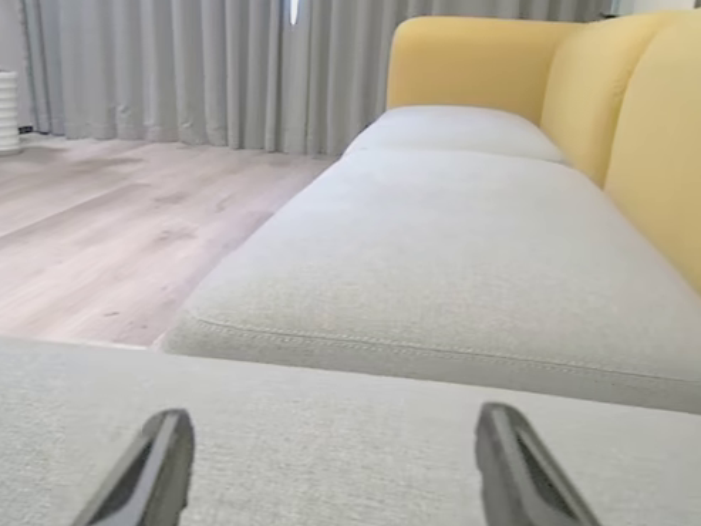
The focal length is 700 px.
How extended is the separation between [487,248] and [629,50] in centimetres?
103.0

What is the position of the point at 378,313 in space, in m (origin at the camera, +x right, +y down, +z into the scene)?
(0.026, 0.047, 0.650)

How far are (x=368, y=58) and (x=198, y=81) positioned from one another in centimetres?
90.0

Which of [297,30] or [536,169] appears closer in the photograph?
[536,169]

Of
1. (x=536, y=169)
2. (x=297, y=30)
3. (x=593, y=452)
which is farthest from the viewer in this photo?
(x=297, y=30)

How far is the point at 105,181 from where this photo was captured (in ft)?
9.360

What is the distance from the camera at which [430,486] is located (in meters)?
0.323

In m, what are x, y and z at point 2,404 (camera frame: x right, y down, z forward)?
(-0.193, 0.077, 0.373)

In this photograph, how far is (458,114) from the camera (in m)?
2.414

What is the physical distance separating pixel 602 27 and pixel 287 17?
1.993 metres

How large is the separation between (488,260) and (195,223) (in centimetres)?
170.2

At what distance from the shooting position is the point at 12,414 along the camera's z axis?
36.3cm

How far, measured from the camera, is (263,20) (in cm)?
370.0

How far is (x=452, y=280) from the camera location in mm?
706

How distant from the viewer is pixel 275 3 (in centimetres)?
367.2

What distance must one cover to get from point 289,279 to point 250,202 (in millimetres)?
1990

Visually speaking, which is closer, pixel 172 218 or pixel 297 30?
pixel 172 218

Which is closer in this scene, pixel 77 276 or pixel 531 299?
pixel 531 299

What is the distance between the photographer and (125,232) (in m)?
2.179

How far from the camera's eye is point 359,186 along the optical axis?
109.5 centimetres

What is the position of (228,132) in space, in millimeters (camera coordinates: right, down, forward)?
(-655, -682, 3861)

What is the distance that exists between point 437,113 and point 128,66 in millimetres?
2128

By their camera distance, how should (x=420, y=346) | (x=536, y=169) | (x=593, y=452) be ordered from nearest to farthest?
(x=593, y=452), (x=420, y=346), (x=536, y=169)
